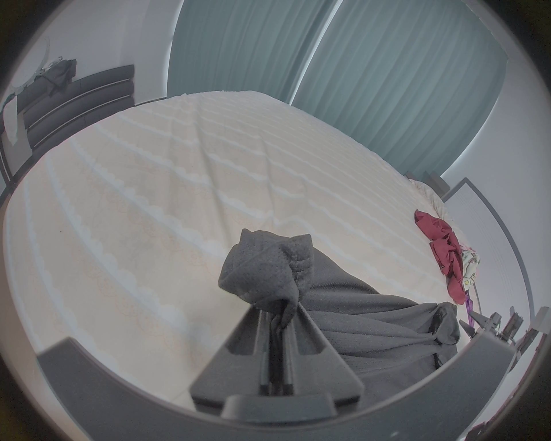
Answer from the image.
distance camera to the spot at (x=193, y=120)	12.1 in.
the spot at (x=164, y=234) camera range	5.4 in.
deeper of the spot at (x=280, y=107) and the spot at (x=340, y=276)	The spot at (x=280, y=107).
